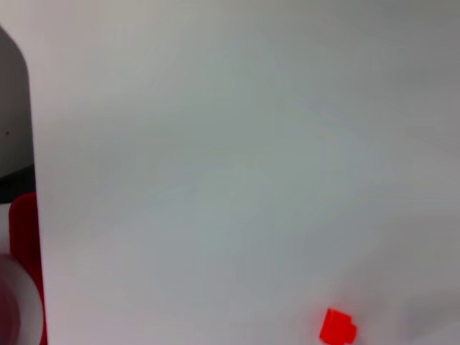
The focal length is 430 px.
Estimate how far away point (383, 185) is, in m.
0.232
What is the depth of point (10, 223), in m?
0.704
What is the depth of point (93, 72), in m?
0.260
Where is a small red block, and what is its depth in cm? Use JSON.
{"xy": [338, 330], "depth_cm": 21.6}
